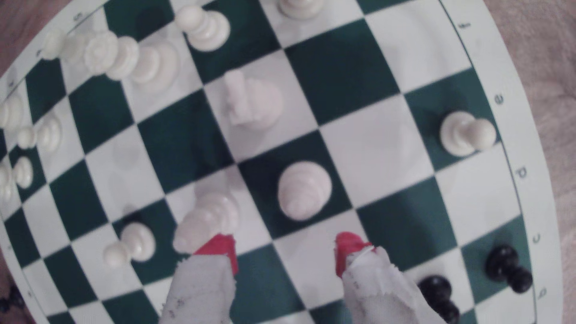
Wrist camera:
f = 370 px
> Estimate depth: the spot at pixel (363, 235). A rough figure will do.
The distance between the lens and the spot at pixel (363, 235) is 6 inches.
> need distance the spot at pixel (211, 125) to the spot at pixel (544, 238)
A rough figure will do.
A string stretched from the spot at pixel (211, 125) to the spot at pixel (544, 238) would measure 7 inches.
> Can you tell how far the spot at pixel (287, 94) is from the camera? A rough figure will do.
The camera is separated from the spot at pixel (287, 94) by 6 inches.
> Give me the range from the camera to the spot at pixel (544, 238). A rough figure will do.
Along the camera's viewing axis, the spot at pixel (544, 238) is 6 inches out.
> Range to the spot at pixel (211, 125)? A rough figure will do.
The spot at pixel (211, 125) appears at a camera distance of 6 inches.
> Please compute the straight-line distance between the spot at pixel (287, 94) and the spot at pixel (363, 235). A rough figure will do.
As the crow flies, the spot at pixel (287, 94) to the spot at pixel (363, 235) is 3 inches.
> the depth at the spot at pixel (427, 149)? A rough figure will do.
The spot at pixel (427, 149) has a depth from the camera of 6 inches.
